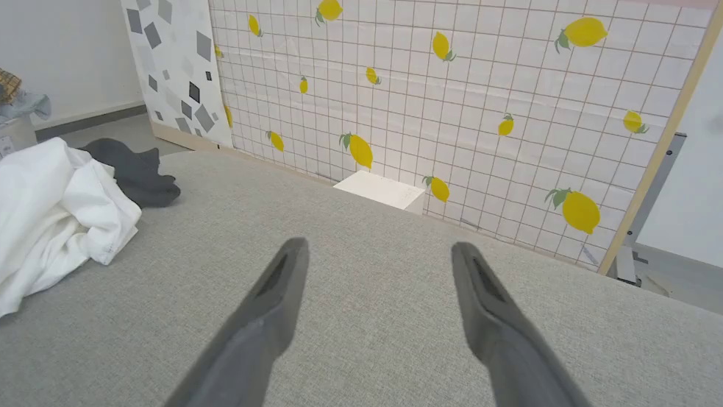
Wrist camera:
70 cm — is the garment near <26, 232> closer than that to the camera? yes
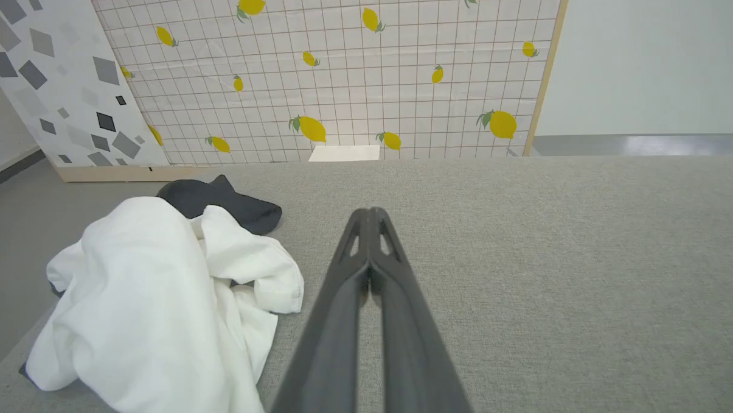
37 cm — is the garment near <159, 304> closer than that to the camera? yes
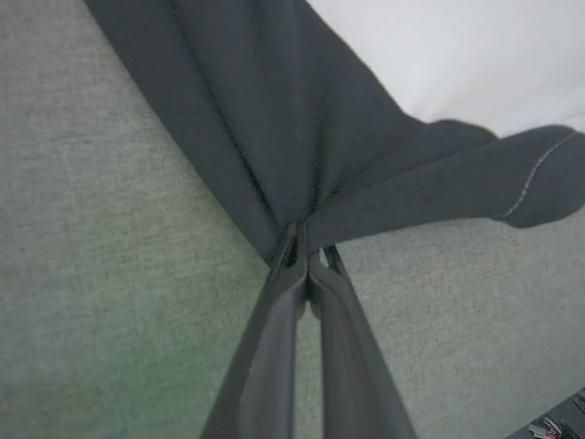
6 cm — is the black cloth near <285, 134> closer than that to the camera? no
